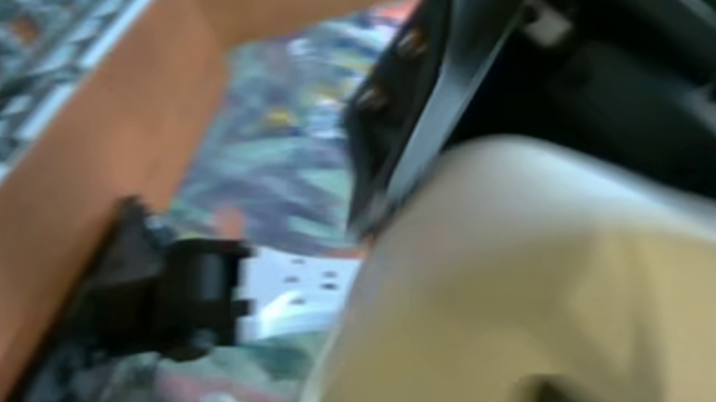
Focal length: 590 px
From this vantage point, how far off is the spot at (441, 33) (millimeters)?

Depth: 137 mm.

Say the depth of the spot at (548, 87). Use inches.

6.7 in.

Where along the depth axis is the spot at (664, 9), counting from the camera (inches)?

I'd estimate 6.1 in.

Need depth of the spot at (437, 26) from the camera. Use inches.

5.4 in.

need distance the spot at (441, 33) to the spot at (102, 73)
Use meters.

~0.571 m

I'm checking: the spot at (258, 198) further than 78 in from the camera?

Nope.

